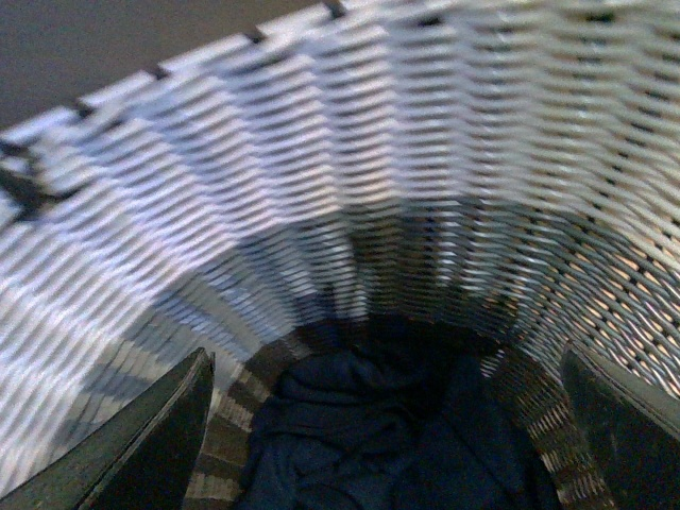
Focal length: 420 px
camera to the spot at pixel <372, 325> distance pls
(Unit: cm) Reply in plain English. From the viewpoint of this photo, the spot at pixel <372, 325> is 39.1 cm away.
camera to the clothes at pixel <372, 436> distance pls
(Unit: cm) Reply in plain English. From the viewpoint of this photo, the clothes at pixel <372, 436> is 39.0 cm away.
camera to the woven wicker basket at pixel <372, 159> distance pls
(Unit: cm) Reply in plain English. From the viewpoint of this photo, the woven wicker basket at pixel <372, 159> is 24.4 cm away.
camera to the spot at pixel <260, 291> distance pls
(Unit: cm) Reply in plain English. From the viewpoint of this photo, the spot at pixel <260, 291> is 32.2 cm away.
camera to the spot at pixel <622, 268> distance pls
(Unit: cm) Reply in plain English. From the viewpoint of this photo, the spot at pixel <622, 268> is 25.8 cm away.
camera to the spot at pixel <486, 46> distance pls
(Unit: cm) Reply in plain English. From the viewpoint of this photo, the spot at pixel <486, 46> is 19.0 cm away.
